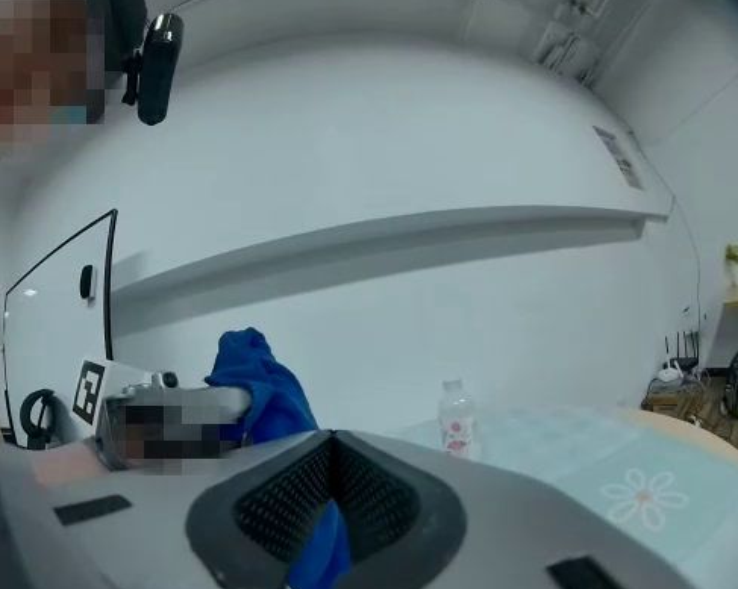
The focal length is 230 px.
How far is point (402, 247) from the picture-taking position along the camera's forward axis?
2.953ft

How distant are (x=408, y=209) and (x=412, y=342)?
1.536 ft

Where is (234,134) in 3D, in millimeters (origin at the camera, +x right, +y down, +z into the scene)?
(-539, -693, 767)

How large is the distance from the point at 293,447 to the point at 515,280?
1.10 meters

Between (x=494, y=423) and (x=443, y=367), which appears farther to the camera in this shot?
(x=443, y=367)

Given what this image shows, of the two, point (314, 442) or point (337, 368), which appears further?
point (337, 368)

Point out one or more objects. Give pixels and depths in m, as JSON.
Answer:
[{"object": "bottle", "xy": [456, 417], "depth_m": 0.408}, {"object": "cloth", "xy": [259, 382], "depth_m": 0.141}]

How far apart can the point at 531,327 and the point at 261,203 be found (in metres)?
1.18

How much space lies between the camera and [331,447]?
0.304ft

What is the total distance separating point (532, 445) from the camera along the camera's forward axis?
441 mm

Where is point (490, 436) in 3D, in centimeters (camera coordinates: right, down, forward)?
(35.7, 39.4, 55.4)

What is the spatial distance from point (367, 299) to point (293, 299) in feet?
0.90

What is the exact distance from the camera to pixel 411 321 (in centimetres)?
84.4

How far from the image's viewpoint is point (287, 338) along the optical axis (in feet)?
2.54

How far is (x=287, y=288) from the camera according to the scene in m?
0.81

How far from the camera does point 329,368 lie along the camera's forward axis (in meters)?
0.77

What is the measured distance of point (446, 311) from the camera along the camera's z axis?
2.853 feet

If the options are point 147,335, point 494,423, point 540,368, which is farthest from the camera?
point 540,368
